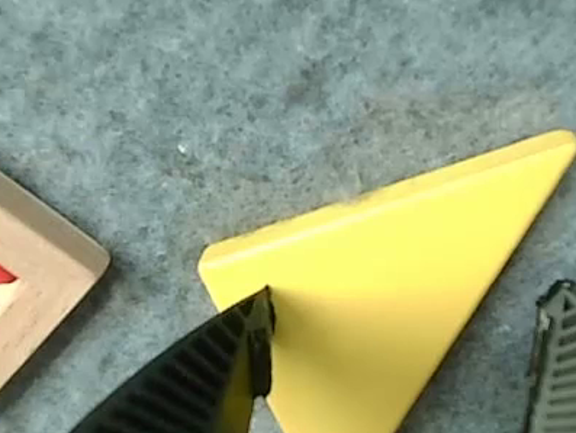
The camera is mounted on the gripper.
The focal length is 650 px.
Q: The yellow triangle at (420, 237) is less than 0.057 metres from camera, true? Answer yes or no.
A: No
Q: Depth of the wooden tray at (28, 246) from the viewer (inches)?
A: 4.5 inches
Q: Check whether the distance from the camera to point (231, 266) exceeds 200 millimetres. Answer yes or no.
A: No
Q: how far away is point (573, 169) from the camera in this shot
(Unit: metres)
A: 0.113 metres
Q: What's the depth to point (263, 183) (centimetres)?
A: 11.7 centimetres
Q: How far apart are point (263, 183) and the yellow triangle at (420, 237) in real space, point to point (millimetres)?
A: 29 millimetres
